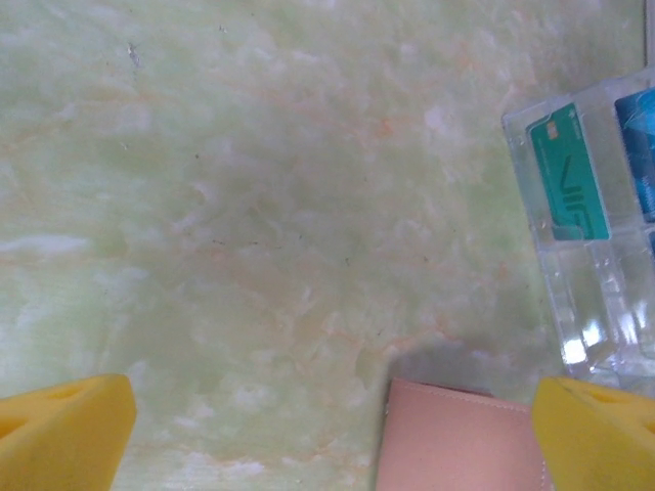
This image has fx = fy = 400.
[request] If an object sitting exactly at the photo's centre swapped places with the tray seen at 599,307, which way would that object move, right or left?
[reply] Right
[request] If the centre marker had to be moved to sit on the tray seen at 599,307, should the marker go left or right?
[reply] Right
